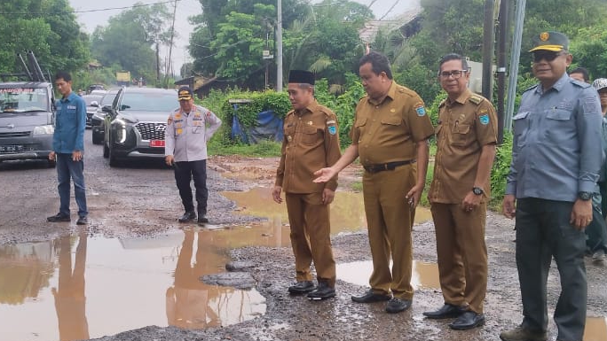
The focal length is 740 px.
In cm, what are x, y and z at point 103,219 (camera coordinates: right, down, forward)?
(-249, 61, 898)

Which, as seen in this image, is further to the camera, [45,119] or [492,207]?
[45,119]

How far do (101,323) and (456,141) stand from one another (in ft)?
8.78

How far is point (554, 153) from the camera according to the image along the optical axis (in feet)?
14.7

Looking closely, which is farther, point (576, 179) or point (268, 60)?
point (268, 60)

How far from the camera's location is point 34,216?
9.00m

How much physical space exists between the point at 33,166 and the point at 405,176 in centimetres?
1183

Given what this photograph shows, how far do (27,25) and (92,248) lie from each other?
38.7 m

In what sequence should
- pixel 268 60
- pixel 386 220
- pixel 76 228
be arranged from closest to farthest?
pixel 386 220 < pixel 76 228 < pixel 268 60

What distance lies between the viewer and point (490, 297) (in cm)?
579

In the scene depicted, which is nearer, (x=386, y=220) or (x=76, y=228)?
(x=386, y=220)

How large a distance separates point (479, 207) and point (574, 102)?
89cm

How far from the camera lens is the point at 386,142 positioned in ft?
17.1

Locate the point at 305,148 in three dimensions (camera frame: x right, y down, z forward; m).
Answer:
(0.01, -0.17, 5.64)

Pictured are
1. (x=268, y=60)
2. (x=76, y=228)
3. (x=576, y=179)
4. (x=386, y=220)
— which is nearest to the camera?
(x=576, y=179)

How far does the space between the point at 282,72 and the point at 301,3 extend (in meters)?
6.82

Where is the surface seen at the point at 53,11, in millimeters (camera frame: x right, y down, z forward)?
(-17427, -11121, 50081)

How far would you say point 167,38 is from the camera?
77450 millimetres

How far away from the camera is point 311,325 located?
4.90 meters

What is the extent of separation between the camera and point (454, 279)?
17.0 ft

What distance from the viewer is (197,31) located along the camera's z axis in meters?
46.9

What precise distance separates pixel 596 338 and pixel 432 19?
27.6 meters

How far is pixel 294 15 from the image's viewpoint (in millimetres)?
40121
